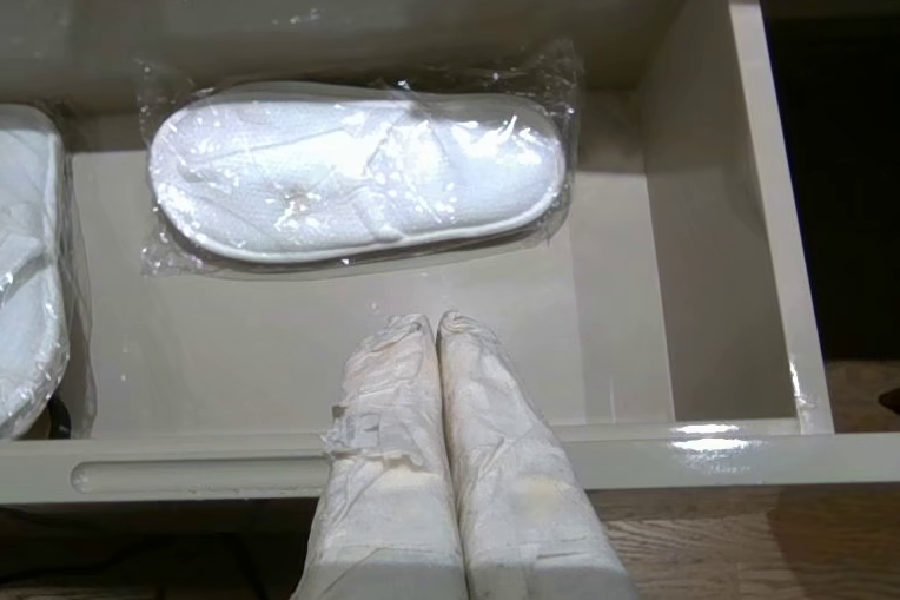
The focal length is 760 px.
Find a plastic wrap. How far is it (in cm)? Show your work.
Position in the image: (325, 172)
Edge pixels: (148, 171), (574, 149)
Size in pixels = √((574 - 148)² + (171 - 149)²) = 427 px
Real size ≈ 28.8 cm
Distance from the camera = focal length × real size / size in pixels = 760 × 28.8 / 427 = 51.3 cm
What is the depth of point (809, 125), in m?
0.98
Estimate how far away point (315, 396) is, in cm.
50.9
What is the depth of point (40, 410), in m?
0.44
